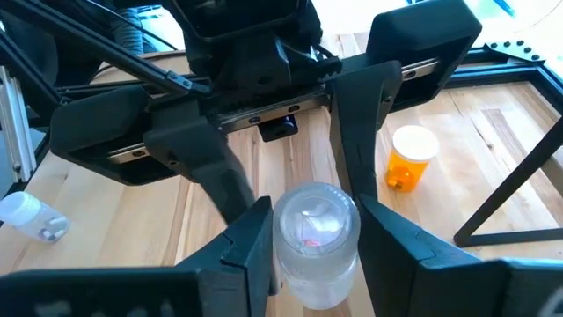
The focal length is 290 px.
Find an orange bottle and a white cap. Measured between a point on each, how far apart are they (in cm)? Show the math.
Orange bottle: pixel (415, 140), depth ~ 29.2 cm
White cap: pixel (20, 205), depth ~ 28.5 cm
Difference in the image plane ~ 40.6 cm
Depth difference = 29.2 - 28.5 = 0.7 cm
Straight-line distance = sqrt(difference in the image plane**2 + depth difference**2) = sqrt(40.6**2 + 0.7**2) = 40.6 cm
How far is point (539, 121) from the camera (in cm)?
37.6
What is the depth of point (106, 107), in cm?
11.9
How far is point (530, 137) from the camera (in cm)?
36.1
